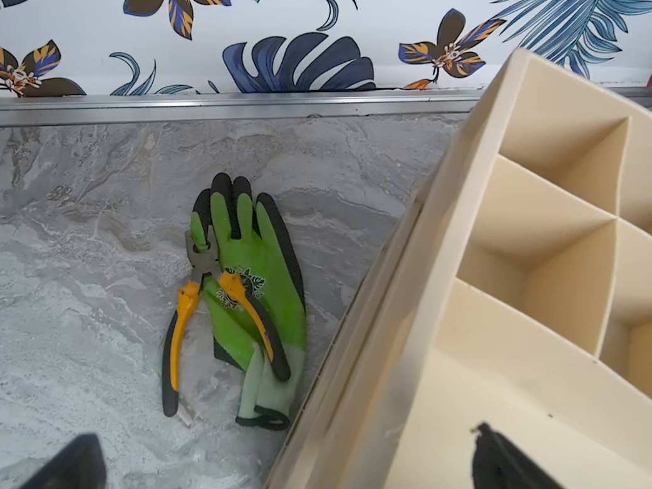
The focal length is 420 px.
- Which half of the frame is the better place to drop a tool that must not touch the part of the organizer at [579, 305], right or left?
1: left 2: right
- 1
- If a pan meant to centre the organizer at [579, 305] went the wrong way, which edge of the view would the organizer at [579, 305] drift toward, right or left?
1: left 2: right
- 2
